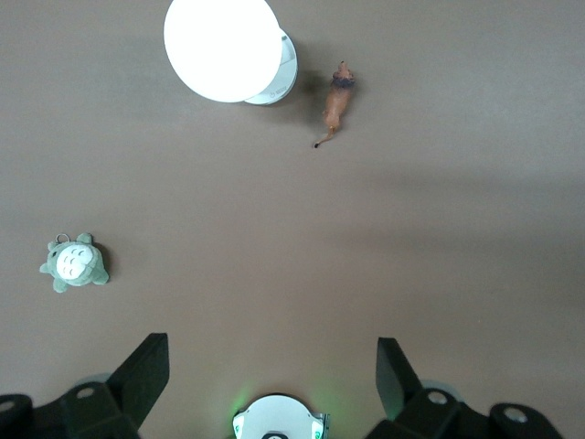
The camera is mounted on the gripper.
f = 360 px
Depth of the spot at <335, 102> from the viewer (inches)? -> 20.5 inches
Which is at less depth: the point at <477, 398> or the point at <520, 204>? -> The point at <520, 204>
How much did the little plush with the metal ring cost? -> I can't tell from the photo.
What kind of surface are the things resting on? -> They are on a plain, smooth, greyish-beige surface.
Estimate the real-world distance between the point at <425, 30> and the spot at <335, 102>. I need it in inches. -> 7.3 inches
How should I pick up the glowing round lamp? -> Gently by its base, avoiding the globe.
I'm trying to figure out if the point at <451, 363> or the point at <38, 123> is closer to the camera. Which? -> The point at <38, 123>
